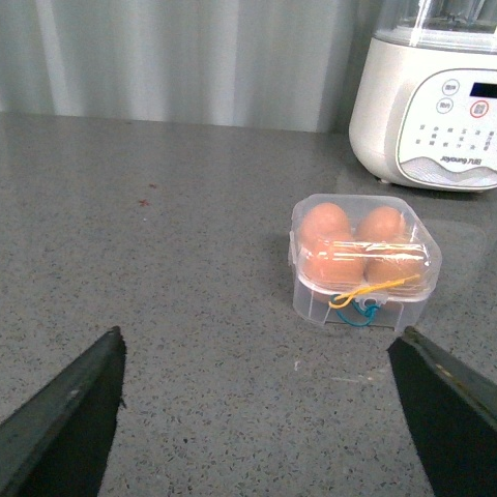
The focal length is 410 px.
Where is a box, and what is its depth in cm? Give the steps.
Position in the image: (363, 258)
Edge pixels: (289, 254), (440, 268)
Apparent span = √((440 - 289)² + (268 - 254)²) = 152 px
Real span ≈ 10.3 cm
Depth = focal length × real span / apparent span = 410 × 10.3 / 152 = 27.8 cm
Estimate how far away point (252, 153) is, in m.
0.629
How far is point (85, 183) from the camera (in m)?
0.500
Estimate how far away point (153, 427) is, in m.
0.225
